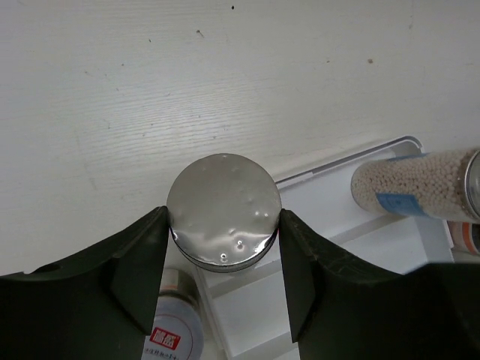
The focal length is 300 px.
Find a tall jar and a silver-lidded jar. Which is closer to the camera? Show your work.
Tall jar: pixel (433, 184), depth ≈ 22.9 cm
Silver-lidded jar: pixel (223, 204), depth ≈ 14.3 cm
Compare the depths: 14.3 < 22.9
Closer to the camera: silver-lidded jar
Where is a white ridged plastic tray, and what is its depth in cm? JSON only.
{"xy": [245, 303], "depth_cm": 31.4}
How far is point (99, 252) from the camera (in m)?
0.089
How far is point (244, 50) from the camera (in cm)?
32.7
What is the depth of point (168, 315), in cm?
21.5
